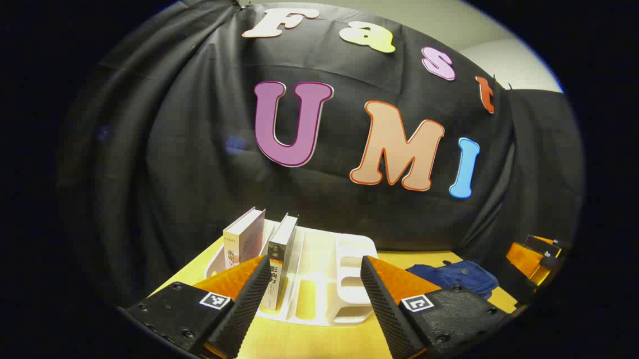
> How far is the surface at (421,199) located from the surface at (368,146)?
About 12.2 inches
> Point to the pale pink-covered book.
(245,237)
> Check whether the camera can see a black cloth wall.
Yes
